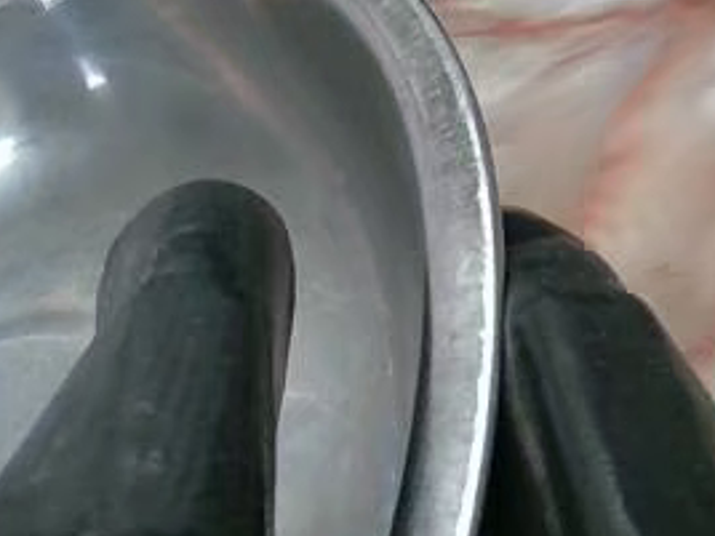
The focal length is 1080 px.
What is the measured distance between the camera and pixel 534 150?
11.54 inches

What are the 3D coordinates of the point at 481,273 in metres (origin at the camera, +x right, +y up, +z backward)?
(0.009, 0.000, -0.080)

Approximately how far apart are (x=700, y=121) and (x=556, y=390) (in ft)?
0.691

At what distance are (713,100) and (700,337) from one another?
85 millimetres

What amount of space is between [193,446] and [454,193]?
37mm

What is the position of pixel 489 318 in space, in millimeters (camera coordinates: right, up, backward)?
(9, -4, -76)

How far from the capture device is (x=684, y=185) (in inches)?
9.68

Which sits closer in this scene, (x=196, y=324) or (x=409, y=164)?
(x=196, y=324)

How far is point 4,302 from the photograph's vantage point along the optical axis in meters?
0.190

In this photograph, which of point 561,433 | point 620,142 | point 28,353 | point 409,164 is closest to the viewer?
point 561,433

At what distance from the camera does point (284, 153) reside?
149 mm

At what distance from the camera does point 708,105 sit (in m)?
0.266

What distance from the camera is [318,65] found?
5.40 inches

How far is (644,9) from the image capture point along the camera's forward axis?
32.6 centimetres

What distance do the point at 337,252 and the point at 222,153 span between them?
0.038 metres

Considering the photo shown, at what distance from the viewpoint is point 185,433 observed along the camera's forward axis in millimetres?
63

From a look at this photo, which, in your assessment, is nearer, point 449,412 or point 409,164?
point 449,412

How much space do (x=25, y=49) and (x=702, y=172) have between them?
0.147 metres

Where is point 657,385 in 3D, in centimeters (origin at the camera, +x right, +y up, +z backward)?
(1.9, -0.8, -6.9)

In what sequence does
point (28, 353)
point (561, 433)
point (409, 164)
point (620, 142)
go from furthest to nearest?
point (620, 142) → point (28, 353) → point (409, 164) → point (561, 433)

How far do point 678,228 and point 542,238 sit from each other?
0.157 meters

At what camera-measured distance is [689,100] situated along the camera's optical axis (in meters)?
0.273

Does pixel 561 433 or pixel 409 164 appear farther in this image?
pixel 409 164
